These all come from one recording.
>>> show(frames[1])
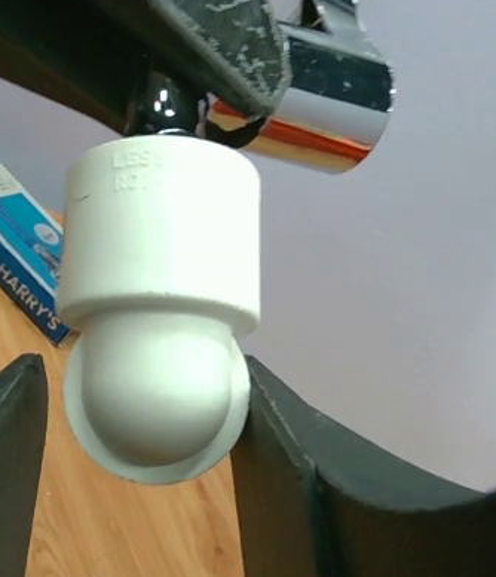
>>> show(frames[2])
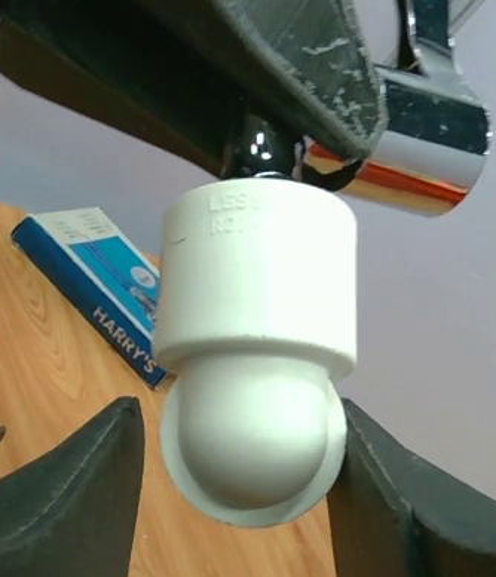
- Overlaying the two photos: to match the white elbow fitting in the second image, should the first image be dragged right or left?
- Right
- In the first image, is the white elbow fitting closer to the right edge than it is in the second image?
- No
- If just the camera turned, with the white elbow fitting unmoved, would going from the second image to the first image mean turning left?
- No
